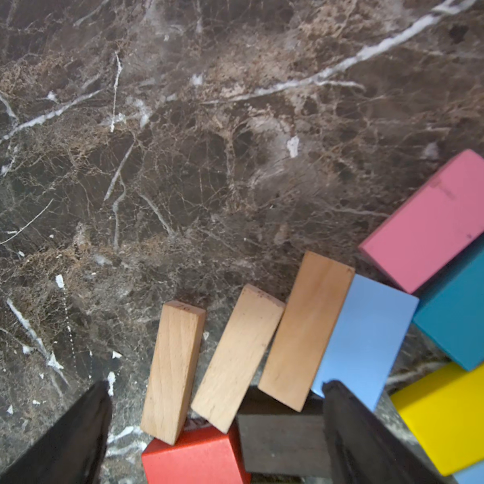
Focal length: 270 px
Input: Would turning the camera right reduce the error in centring the pink block at 469,194?
Output: Yes
Input: In a left-right mirrored copy of this photo, which side shows the blue block at 378,309, left or right?
Output: Left
Input: Suppose a detector swapped the horizontal pixel positions of the pink block at 469,194 and the blue block at 378,309, with x growing rightward. Would the x-value it gives the pink block at 469,194 be too large or too small?
Output: Too small
Input: If you push the wood block at 324,278 sideways from its right side, as seen from the camera, does it move away from the gripper or toward the gripper?
Output: Toward the gripper
Input: After spinning the image a full circle, would the wood block at 324,278 lie right or left of centre?
Output: Right
